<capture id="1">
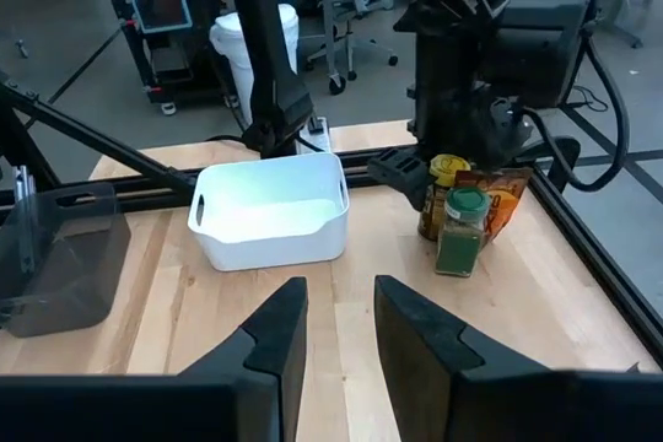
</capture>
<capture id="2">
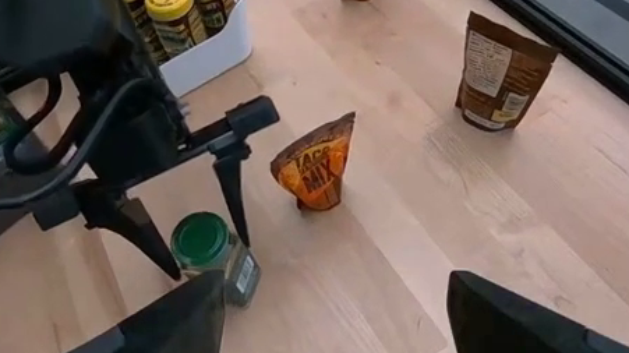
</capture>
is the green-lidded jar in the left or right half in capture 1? Right.
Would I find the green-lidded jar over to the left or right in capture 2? Left.
